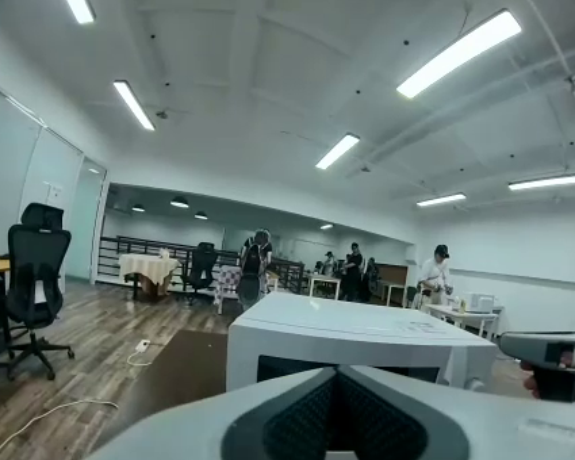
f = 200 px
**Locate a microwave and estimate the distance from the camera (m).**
(357, 334), 0.25m

